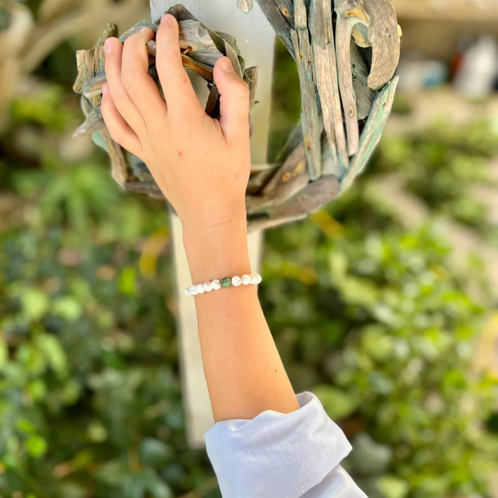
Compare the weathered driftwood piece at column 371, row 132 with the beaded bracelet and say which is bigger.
The weathered driftwood piece.

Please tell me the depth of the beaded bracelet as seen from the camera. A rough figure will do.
Approximately 50 cm.

